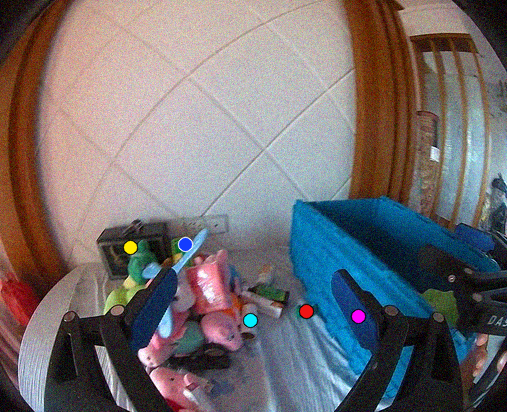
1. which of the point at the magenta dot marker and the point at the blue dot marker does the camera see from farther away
the point at the blue dot marker
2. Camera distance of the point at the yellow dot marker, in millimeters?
about 556 millimeters
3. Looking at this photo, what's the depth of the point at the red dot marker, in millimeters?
about 485 millimeters
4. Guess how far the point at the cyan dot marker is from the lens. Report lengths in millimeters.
about 453 millimeters
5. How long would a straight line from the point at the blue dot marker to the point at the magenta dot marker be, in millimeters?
about 517 millimeters
